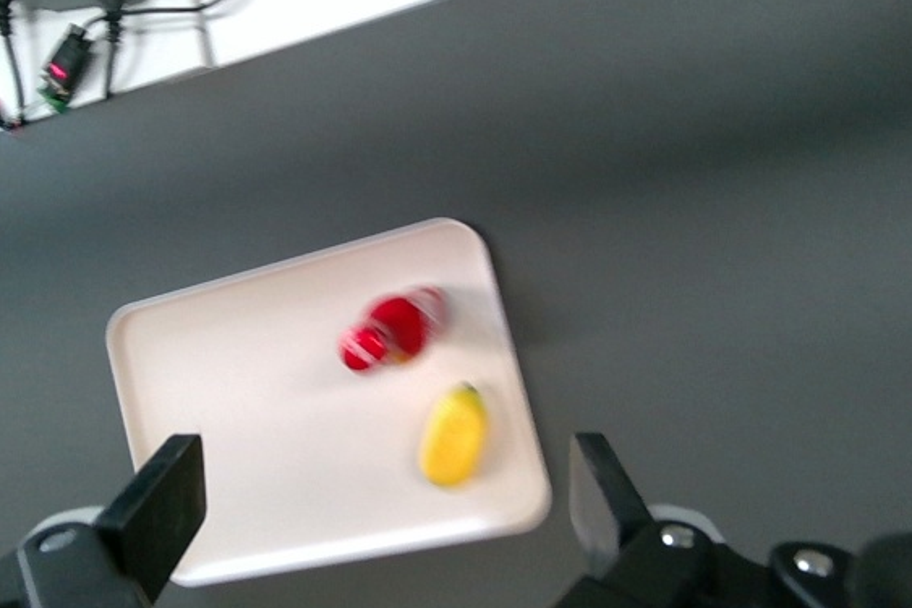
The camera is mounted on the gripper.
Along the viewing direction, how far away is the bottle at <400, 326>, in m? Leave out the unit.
0.486
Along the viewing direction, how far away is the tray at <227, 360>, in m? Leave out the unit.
0.577
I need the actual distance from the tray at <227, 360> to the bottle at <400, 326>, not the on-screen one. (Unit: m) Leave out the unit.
0.193
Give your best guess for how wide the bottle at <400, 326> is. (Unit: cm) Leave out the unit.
5.1
